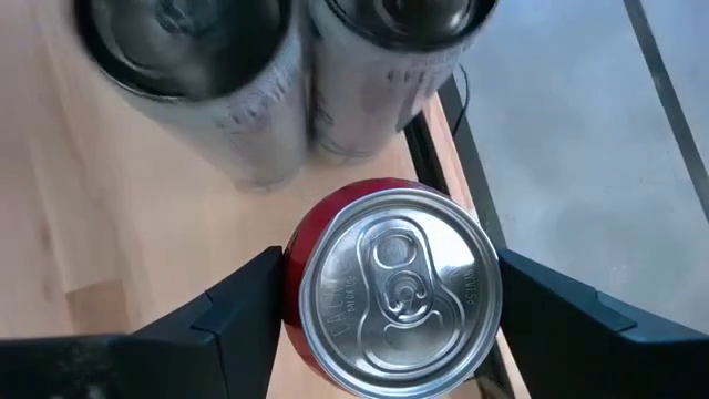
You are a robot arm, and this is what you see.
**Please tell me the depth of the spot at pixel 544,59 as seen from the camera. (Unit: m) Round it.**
1.27 metres

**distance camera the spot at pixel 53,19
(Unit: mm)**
280 millimetres

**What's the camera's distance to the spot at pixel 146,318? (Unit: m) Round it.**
0.26 metres

